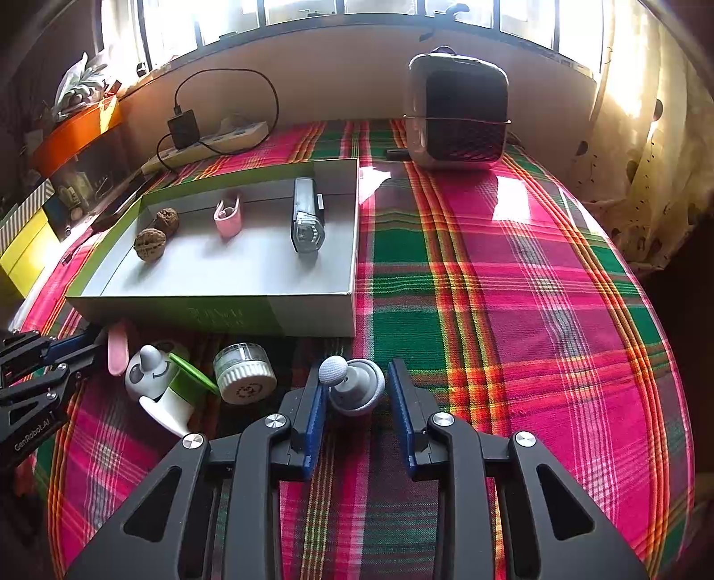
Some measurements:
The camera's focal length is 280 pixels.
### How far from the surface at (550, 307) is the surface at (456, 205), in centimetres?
12.0

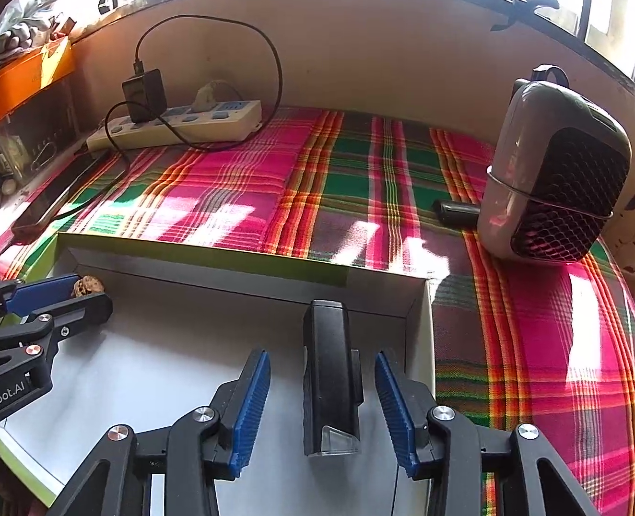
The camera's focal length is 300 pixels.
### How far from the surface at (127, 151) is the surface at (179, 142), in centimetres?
8.5

